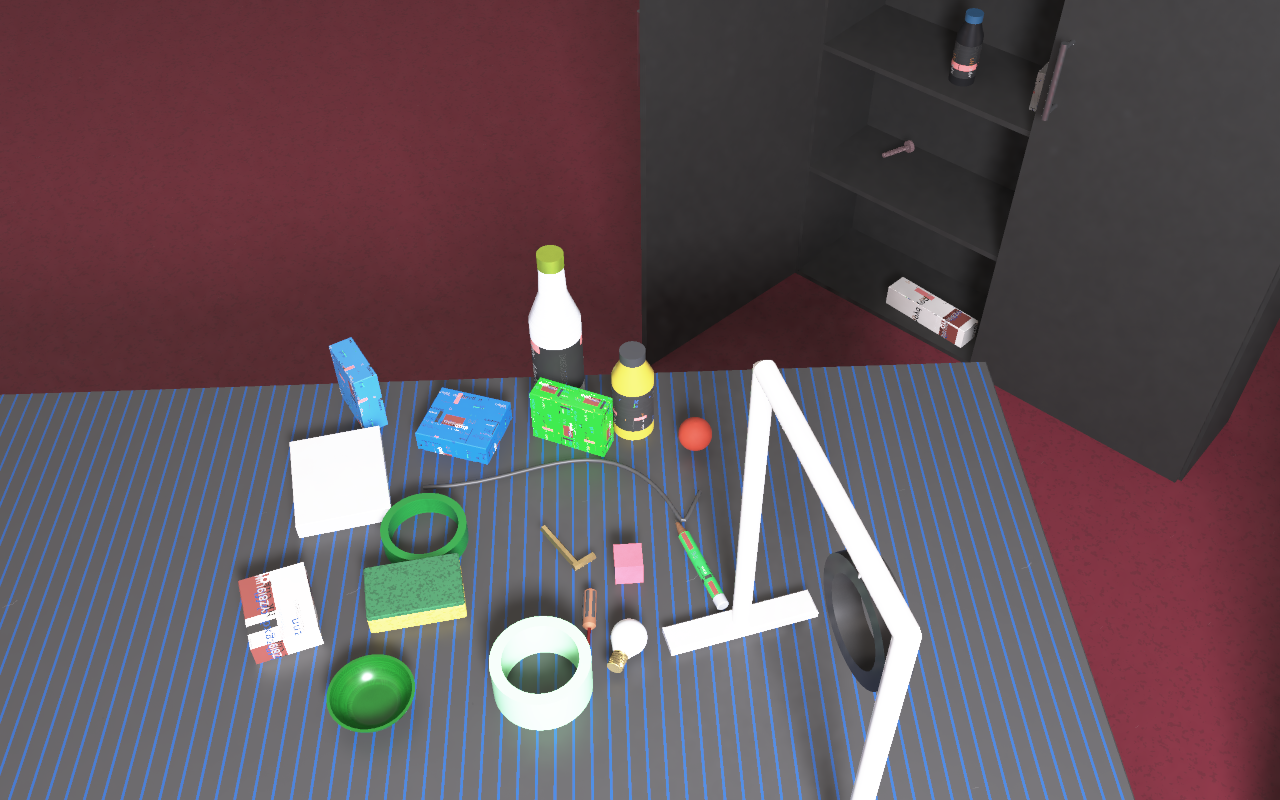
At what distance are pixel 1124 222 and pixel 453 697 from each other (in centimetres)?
137.0

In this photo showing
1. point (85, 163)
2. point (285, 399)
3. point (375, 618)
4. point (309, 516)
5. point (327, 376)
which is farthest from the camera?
point (85, 163)

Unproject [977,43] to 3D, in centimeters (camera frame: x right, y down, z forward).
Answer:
(57.1, -60.3, 206.5)

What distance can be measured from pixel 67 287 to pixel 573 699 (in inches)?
75.54

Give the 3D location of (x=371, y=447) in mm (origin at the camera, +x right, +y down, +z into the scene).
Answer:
(-310, 55, 1410)

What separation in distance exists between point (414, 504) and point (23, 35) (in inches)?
105.76

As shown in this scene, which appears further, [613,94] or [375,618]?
[613,94]

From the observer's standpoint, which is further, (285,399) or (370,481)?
(285,399)

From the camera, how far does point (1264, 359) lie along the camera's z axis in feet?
7.96

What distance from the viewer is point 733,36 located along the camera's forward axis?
2.04 m

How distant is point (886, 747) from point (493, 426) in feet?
2.17

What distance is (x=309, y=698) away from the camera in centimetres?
120.9

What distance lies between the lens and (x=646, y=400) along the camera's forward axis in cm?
140.4

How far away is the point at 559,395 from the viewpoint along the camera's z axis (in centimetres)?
139.5

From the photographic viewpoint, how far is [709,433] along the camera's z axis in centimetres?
141.2

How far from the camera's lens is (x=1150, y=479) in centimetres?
221.3

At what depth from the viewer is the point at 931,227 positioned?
2.29m
